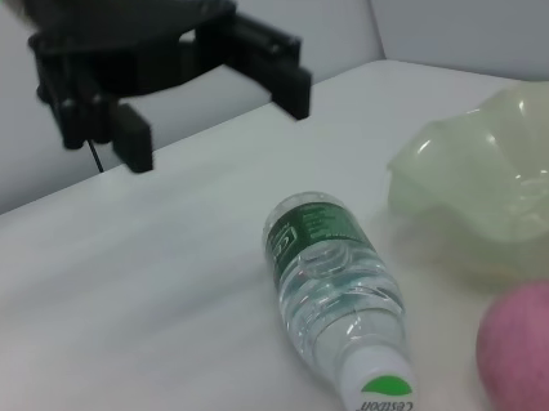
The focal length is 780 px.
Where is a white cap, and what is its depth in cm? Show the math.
Location: (376, 385)
Endpoints: (342, 397), (413, 380)
Size in the image = sqrt((413 - 342)^2 + (397 - 380)^2) = 73 px
True size ≈ 3.0 cm
Distance = focal length * true size / size in the image = 780 * 3.0 / 73 = 32.1 cm
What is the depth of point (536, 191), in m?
0.510
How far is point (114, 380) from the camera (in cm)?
45.5
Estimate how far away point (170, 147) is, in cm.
86.1
